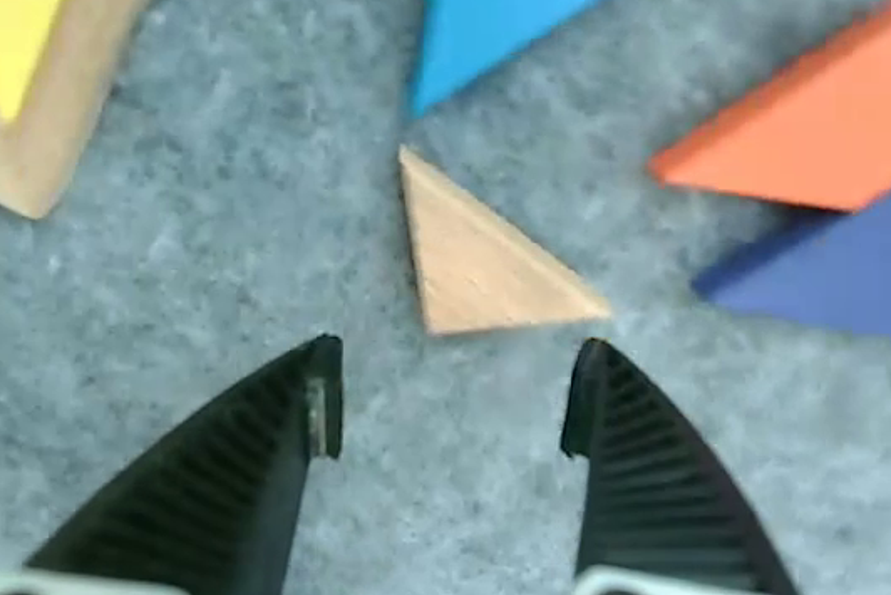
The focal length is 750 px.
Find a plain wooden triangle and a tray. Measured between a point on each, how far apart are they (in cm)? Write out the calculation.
Plain wooden triangle: at (488, 267), depth ≈ 13.3 cm
Tray: at (103, 41), depth ≈ 12.0 cm
Difference in the image plane ≈ 7.3 cm
Depth difference = 13.3 - 12.0 = 1.3 cm
Total distance = sqrt(difference in the image plane^2 + depth difference^2) = sqrt(7.3^2 + 1.3^2) = 7.4 cm
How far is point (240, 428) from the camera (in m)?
0.10
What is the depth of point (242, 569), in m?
0.08
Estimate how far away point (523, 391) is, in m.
0.15
